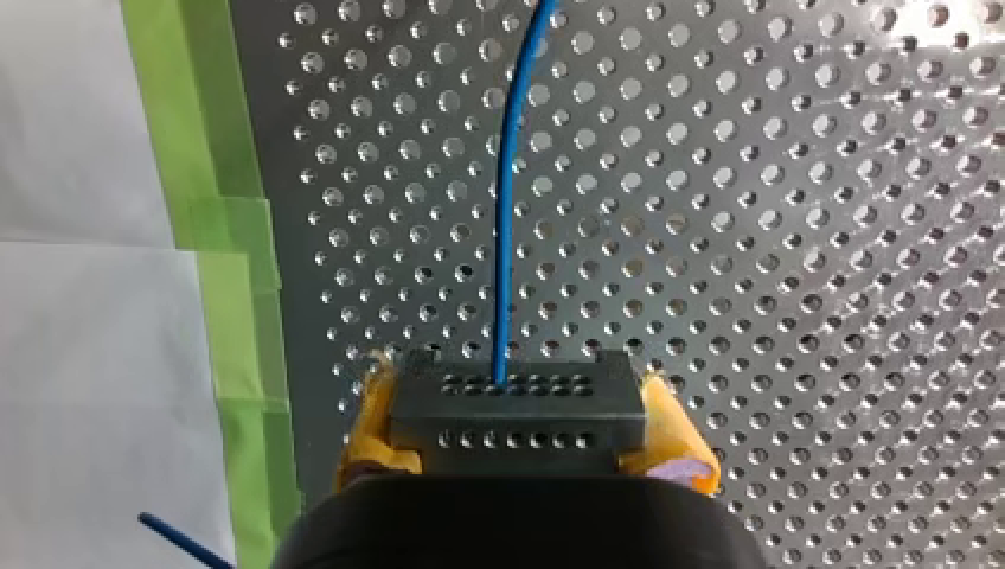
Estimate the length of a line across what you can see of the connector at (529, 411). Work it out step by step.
Actual span ≈ 4.0 cm
Edge pixels: (392, 409), (643, 414)
Span in the image = √((643 − 392)² + (414 − 409)²) = 251 px
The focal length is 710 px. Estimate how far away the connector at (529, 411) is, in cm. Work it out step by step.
Distance from the camera = focal length × actual span ÷ span in the image = 710 × 4.0 ÷ 251 = 11.3 cm
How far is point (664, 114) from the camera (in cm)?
30.9
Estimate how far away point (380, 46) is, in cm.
31.3
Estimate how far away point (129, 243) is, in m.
0.359
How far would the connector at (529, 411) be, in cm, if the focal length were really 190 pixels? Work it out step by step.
Distance from the camera = focal length × actual span ÷ span in the image = 190 × 4.0 ÷ 251 = 3.0 cm
